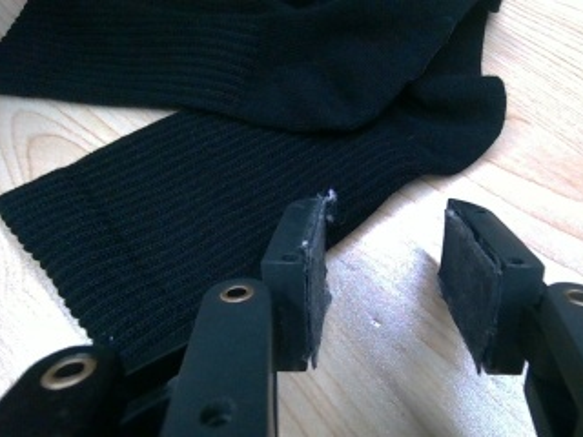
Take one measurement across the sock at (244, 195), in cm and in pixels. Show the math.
Real span ≈ 14.0 cm
Edges: (56, 285), (492, 78)
Span in pixels = √((492 − 56)² + (285 − 78)²) = 483 px
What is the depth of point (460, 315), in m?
0.091
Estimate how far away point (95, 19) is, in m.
0.142
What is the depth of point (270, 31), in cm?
13.6
